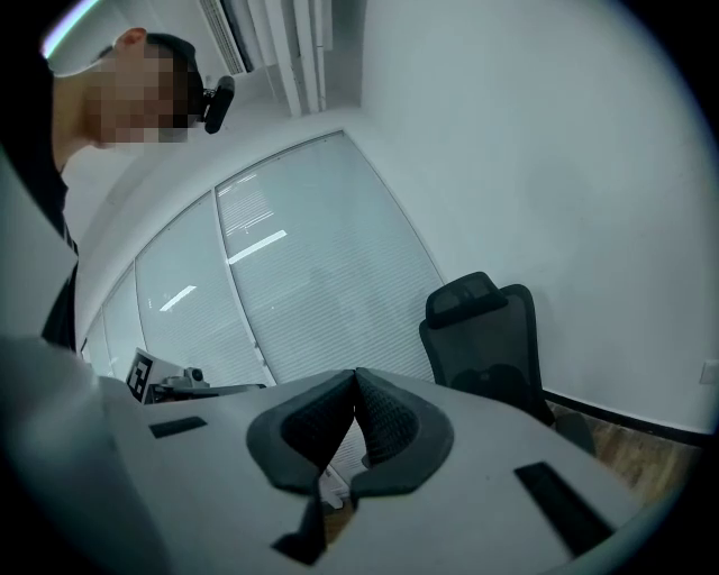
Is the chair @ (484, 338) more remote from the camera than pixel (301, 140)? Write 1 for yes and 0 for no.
0
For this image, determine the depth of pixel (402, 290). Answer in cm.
Looks like 90.2cm.
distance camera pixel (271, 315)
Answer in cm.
Its depth is about 85.1cm.
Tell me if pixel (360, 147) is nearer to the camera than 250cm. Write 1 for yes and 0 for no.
1
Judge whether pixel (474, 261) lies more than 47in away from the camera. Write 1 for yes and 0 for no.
0
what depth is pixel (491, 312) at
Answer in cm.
That's 57.6cm.
